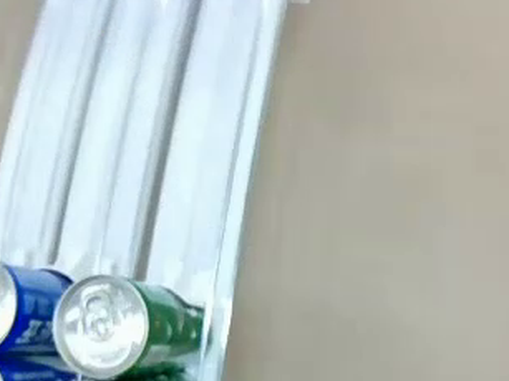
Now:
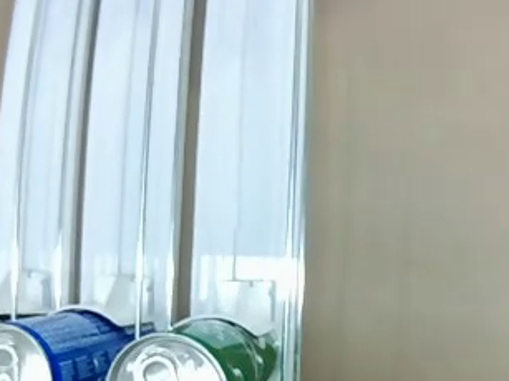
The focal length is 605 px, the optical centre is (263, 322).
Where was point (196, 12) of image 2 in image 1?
[182, 46]
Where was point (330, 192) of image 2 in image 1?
[272, 204]
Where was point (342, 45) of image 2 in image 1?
[297, 84]
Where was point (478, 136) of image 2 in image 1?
[403, 167]
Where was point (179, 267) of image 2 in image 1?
[140, 254]
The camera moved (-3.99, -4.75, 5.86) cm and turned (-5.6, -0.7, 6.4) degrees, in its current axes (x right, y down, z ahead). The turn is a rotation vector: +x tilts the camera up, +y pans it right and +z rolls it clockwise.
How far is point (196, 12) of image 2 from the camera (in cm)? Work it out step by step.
In image 1: (182, 46)
Lens distortion: too large to triangulate
Estimated depth ≈ 35.2 cm
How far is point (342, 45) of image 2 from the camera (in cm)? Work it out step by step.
In image 1: (297, 84)
Lens distortion: too large to triangulate
Estimated depth ≈ 34.1 cm
